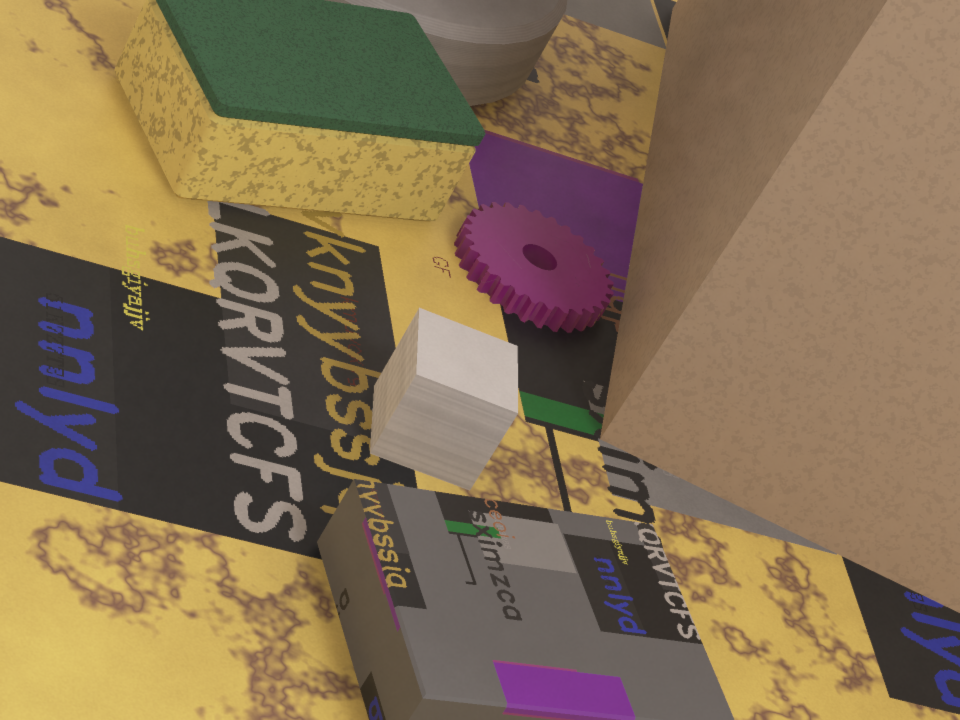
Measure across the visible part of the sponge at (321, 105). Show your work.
True size ≈ 11.1 cm
Opposite edges: (122, 87), (478, 120)
Size in pixels = √((478 - 122)² + (120 - 87)²) = 358 px
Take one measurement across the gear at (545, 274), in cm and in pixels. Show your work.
True size ≈ 5.2 cm
Opposite edges: (462, 226), (604, 308)
Size in pixels = √((604 - 462)² + (308 - 226)²) = 164 px
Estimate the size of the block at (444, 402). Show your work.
True size ≈ 4.3 cm
Opposite edges: (418, 470), (473, 329)
Size in pixels = √((473 - 418)² + (470 - 329)²) = 151 px
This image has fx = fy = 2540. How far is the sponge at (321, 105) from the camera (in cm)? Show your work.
Distance from the camera = focal length · true size / size in pixels = 2540 · 11.1 / 358 = 78.8 cm
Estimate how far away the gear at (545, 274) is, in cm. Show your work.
Distance from the camera = focal length · true size / size in pixels = 2540 · 5.2 / 164 = 80.5 cm
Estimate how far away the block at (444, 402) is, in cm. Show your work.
Distance from the camera = focal length · true size / size in pixels = 2540 · 4.3 / 151 = 72.3 cm
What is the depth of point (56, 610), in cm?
61.0
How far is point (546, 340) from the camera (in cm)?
79.4
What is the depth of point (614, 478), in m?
0.755
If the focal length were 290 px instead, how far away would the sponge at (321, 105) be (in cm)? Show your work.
Distance from the camera = focal length · true size / size in pixels = 290 · 11.1 / 358 = 9.0 cm
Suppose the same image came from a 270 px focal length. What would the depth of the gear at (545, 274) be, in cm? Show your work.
Distance from the camera = focal length · true size / size in pixels = 270 · 5.2 / 164 = 8.6 cm
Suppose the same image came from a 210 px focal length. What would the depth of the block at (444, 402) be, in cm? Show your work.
Distance from the camera = focal length · true size / size in pixels = 210 · 4.3 / 151 = 6.0 cm
